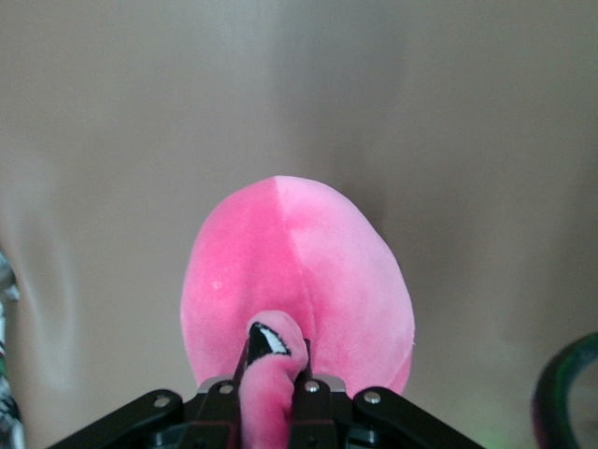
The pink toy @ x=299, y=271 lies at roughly 16.4 centimetres from the camera.
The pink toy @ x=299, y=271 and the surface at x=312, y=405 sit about 6.7 centimetres from each other.
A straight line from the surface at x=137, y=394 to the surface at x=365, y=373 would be 62.5 centimetres long.
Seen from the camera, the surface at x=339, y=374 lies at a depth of 16.0 centimetres.
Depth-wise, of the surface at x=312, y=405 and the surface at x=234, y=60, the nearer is the surface at x=312, y=405.
